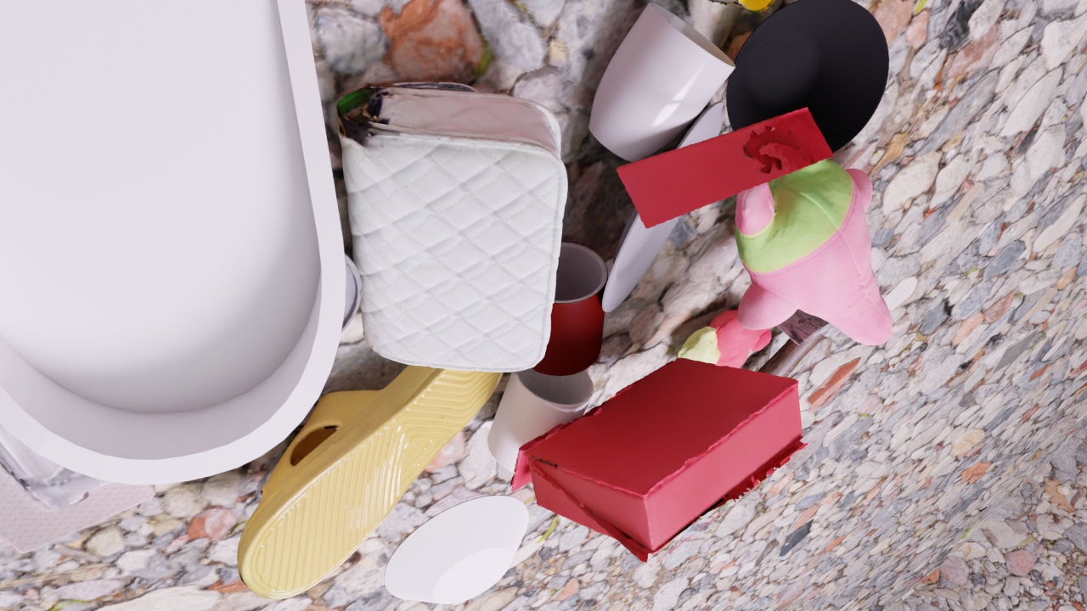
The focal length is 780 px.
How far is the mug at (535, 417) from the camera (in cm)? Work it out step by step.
Opposite edges: (490, 452), (588, 371)
Actual size ≈ 11.8 cm
Size in the image = √((588 − 490)² + (452 − 371)²) = 127 px
Distance from the camera = focal length × actual size / size in the image = 780 × 11.8 / 127 = 72.5 cm
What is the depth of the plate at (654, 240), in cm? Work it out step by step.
Opposite edges: (724, 110), (602, 306)
Actual size ≈ 17.7 cm
Size in the image = √((724 − 602)² + (306 − 110)²) = 231 px
Distance from the camera = focal length × actual size / size in the image = 780 × 17.7 / 231 = 59.8 cm
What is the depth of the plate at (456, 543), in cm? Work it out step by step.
Opposite edges: (384, 586), (528, 513)
Actual size ≈ 17.7 cm
Size in the image = √((528 − 384)² + (586 − 513)²) = 161 px
Distance from the camera = focal length × actual size / size in the image = 780 × 17.7 / 161 = 85.8 cm
